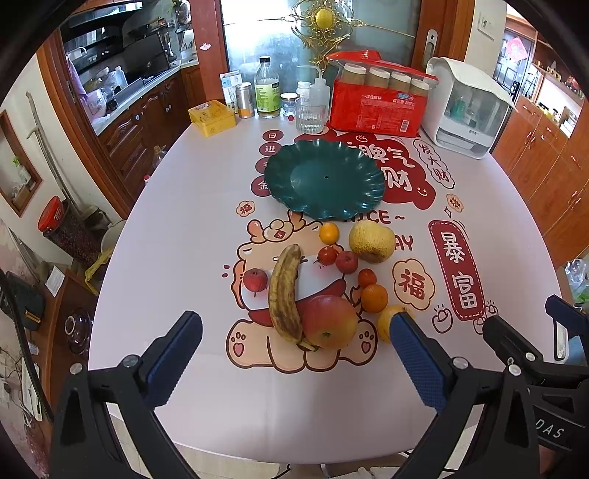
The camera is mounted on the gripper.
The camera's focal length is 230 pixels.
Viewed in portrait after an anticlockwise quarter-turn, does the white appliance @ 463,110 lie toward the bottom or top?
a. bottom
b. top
b. top
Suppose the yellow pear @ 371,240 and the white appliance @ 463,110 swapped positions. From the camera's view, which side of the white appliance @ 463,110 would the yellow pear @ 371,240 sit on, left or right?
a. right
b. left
a. right
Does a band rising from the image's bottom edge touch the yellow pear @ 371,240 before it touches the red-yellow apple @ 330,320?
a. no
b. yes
a. no
